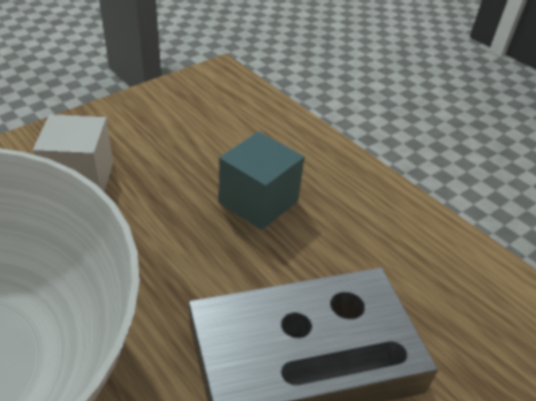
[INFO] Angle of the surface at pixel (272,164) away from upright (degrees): 90
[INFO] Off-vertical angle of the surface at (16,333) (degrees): 90
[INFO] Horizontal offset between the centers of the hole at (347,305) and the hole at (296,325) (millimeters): 29
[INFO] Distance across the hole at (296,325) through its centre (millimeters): 15
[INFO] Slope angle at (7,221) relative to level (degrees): 55
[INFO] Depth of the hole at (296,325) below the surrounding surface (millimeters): 18
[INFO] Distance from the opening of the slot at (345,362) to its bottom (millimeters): 15
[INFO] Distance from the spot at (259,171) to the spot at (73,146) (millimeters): 112
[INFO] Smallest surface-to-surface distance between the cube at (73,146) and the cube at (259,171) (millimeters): 74
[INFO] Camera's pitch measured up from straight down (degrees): 48
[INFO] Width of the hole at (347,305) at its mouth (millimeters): 17
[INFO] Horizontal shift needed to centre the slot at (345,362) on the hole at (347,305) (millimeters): 33
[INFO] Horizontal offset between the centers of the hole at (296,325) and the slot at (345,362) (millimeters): 29
